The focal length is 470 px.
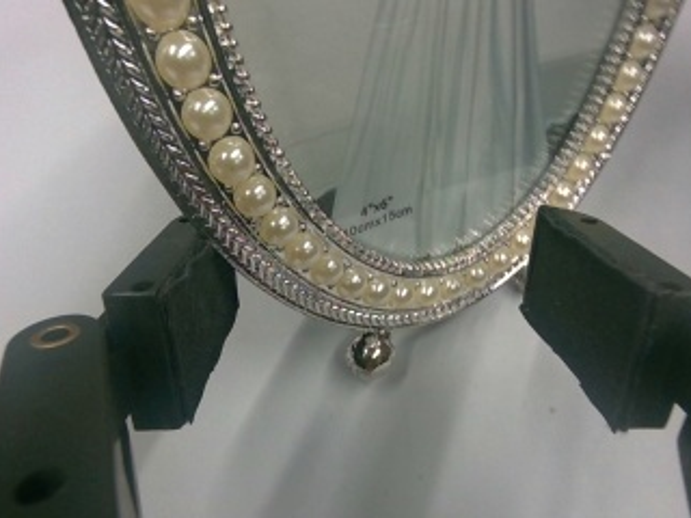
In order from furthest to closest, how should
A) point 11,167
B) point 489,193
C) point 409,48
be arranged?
point 11,167 > point 489,193 > point 409,48

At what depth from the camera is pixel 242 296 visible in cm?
13.6

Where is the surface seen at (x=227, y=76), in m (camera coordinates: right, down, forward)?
(-0.015, -0.024, 0.062)

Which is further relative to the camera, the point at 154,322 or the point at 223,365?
the point at 223,365

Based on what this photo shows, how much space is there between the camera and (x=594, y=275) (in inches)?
2.92

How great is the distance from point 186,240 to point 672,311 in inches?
2.94

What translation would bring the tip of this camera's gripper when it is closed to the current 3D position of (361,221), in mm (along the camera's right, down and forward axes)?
(-3, -2, -22)

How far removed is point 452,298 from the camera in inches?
4.09

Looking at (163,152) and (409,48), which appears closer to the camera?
(163,152)

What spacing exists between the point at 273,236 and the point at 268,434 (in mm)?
66

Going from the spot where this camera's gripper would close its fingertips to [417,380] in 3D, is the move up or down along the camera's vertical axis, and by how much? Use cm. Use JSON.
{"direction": "down", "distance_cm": 3.8}

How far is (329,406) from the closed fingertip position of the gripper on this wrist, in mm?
47

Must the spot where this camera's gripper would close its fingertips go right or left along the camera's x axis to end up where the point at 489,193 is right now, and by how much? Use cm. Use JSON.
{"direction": "right", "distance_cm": 2.5}

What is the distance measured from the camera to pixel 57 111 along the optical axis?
16.9 cm

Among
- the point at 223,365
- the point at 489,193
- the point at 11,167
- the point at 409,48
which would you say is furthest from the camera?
the point at 11,167

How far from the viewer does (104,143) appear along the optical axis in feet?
0.53

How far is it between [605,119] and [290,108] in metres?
0.09

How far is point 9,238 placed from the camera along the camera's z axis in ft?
0.46

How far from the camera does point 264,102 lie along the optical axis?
6.8cm

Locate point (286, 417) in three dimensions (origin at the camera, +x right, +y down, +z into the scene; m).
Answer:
(-0.015, 0.041, 0.120)

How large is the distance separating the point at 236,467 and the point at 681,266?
5.90 inches

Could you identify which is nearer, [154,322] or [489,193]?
[154,322]

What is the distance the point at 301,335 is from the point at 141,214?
6.5cm

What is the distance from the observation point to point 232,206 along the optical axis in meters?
0.07

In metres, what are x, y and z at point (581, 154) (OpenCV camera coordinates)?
(0.060, -0.026, 0.117)

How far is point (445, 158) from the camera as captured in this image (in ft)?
0.31

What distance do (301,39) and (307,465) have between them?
0.09 meters
